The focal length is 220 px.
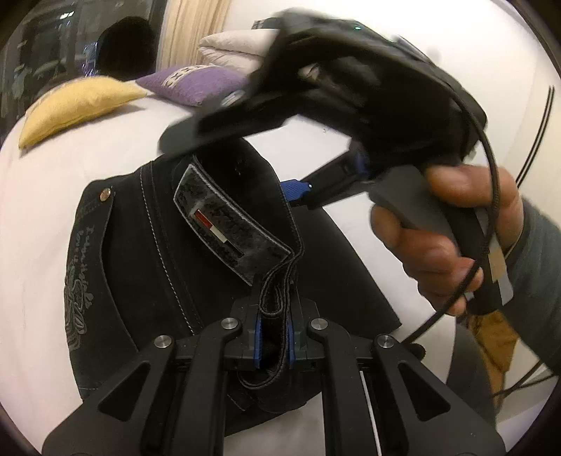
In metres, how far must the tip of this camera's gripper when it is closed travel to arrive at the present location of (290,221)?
0.039

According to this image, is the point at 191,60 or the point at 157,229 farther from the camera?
the point at 191,60

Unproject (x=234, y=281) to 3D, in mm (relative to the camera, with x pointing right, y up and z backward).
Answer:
(-28, -36, -139)

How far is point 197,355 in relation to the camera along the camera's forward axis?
0.056 metres

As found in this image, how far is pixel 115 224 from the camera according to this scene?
137 mm

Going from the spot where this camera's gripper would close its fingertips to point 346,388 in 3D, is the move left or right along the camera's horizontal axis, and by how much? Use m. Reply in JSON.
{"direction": "right", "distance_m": 0.019}

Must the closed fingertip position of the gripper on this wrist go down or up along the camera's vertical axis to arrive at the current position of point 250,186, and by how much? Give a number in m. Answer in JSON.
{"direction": "up", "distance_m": 0.060}

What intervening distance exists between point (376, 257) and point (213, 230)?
262mm

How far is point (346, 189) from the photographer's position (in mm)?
156

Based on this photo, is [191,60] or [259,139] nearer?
[259,139]

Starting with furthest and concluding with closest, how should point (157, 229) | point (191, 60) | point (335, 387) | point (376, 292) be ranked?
point (191, 60)
point (376, 292)
point (157, 229)
point (335, 387)

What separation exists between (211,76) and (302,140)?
0.380 m

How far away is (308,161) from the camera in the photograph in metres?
0.488

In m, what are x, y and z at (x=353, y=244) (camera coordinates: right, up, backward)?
(0.116, -0.027, -0.310)

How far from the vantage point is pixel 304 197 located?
0.175m

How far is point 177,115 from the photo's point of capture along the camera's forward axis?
52.1cm

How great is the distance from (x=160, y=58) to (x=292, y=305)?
2.373 m

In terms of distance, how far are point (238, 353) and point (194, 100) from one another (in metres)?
0.643

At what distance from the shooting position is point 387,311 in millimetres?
221

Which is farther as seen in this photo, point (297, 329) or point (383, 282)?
point (383, 282)

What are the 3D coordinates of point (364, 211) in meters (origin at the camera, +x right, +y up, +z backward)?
(0.167, 0.030, -0.389)

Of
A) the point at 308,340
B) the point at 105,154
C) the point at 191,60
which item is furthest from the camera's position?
the point at 191,60

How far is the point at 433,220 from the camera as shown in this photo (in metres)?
0.099

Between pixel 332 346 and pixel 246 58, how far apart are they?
1.504 meters

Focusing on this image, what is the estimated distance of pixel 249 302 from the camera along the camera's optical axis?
0.093 m

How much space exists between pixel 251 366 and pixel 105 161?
0.421 metres

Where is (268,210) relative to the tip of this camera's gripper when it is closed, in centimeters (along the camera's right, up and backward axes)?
(-0.5, 4.4, -0.1)
